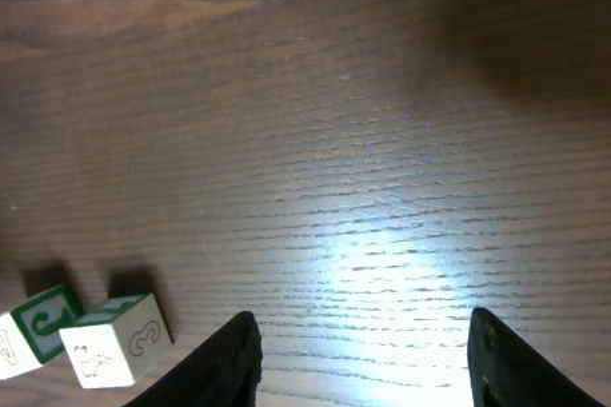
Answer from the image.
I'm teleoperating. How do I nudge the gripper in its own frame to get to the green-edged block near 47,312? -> Left by 5.9 inches, down by 2.7 inches and forward by 3.6 inches.
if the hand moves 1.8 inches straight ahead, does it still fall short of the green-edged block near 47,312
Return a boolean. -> True
